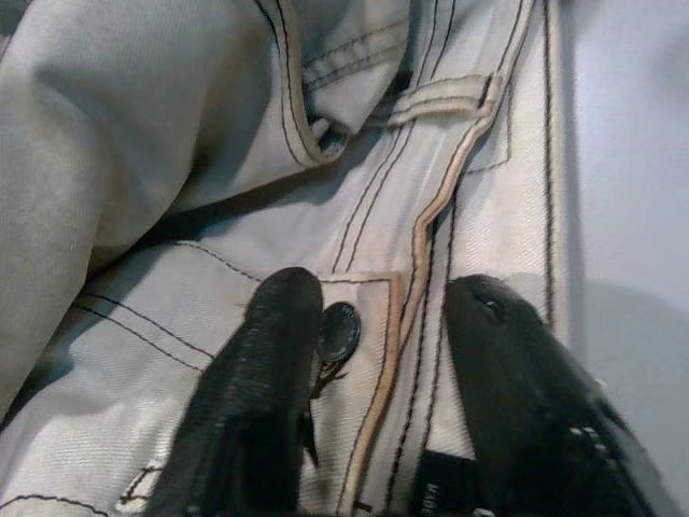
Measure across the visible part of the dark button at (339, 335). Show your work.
Real size ≈ 1.6 cm
Edge pixels: (334, 362), (346, 303)
Size in pixels = √((346 − 334)² + (362 − 303)²) = 60 px
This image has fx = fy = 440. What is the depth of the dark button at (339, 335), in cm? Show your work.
Depth = focal length × real size ÷ size in pixels = 440 × 1.6 ÷ 60 = 11.7 cm
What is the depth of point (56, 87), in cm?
10.7
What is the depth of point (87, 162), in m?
0.115
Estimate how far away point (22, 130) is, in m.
0.108
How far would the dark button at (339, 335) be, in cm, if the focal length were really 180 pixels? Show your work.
Depth = focal length × real size ÷ size in pixels = 180 × 1.6 ÷ 60 = 4.8 cm
